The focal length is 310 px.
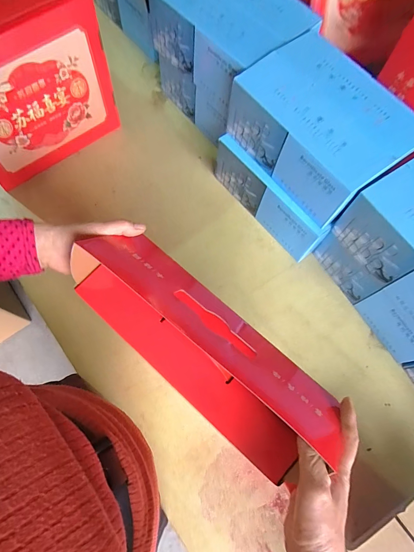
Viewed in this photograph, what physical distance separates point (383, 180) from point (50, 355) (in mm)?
1251

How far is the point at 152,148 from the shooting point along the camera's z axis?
0.781m

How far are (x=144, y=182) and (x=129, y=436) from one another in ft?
1.916

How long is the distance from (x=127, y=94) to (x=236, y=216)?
455 millimetres

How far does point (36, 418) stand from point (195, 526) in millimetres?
460

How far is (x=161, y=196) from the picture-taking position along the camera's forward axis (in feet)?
2.475

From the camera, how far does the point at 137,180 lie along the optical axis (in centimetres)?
76.3

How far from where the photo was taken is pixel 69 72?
64.7 cm

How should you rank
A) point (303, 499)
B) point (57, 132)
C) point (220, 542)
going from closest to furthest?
point (303, 499) → point (220, 542) → point (57, 132)

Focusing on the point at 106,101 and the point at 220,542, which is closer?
the point at 220,542

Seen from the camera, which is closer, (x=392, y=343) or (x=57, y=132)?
(x=392, y=343)

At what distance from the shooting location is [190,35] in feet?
2.196

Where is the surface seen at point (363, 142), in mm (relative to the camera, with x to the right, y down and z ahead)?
(251, -209, 560)

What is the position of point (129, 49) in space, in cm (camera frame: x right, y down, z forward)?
(-22.6, -62.7, 95.2)

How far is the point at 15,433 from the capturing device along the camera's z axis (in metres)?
0.196

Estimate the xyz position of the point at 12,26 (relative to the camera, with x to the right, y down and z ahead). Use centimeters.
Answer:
(-31.6, -39.3, 52.9)

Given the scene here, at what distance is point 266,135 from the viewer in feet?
1.993

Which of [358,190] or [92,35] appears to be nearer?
[358,190]

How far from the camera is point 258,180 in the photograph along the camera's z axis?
670mm

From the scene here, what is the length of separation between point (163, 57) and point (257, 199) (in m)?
0.402

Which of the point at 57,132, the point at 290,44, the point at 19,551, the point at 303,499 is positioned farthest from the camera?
the point at 57,132

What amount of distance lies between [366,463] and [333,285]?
361 millimetres

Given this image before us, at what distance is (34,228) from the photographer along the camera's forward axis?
0.349 metres
